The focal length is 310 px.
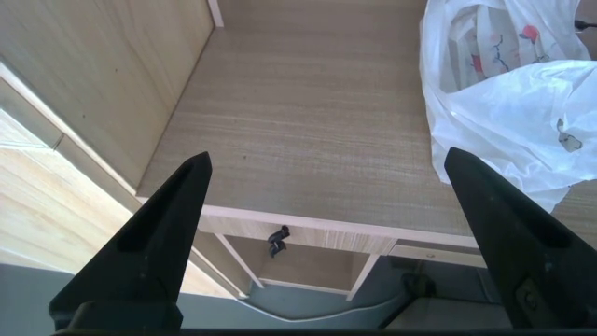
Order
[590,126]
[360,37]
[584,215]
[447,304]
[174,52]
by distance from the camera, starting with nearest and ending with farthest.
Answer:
1. [590,126]
2. [584,215]
3. [174,52]
4. [360,37]
5. [447,304]

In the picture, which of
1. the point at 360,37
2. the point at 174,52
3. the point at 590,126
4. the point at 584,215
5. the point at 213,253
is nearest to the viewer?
the point at 590,126

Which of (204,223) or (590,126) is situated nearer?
(590,126)

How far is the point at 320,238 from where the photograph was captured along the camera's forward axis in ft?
1.337

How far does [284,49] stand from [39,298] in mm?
1130

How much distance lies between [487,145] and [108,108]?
0.360 metres

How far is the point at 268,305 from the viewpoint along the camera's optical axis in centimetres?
91.2

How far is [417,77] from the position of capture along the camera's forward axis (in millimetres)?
421

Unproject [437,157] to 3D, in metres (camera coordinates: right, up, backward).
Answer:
(0.151, 0.018, -0.326)

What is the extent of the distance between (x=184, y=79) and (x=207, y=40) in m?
0.100

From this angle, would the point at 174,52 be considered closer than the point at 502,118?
No

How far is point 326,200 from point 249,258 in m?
0.443

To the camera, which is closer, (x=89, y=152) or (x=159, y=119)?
(x=89, y=152)

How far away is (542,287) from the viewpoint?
7.4 cm

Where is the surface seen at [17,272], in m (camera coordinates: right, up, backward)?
(-0.943, -0.327, -1.009)

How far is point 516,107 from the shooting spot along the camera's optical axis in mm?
263

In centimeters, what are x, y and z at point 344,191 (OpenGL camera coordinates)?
(5.1, -1.9, -33.2)

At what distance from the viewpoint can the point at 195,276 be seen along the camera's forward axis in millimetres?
632

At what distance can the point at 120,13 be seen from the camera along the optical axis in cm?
28.8

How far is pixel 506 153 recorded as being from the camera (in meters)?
0.274

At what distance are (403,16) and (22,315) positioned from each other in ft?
4.386

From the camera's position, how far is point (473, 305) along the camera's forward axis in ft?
2.899

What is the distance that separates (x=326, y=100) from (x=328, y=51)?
0.333 ft
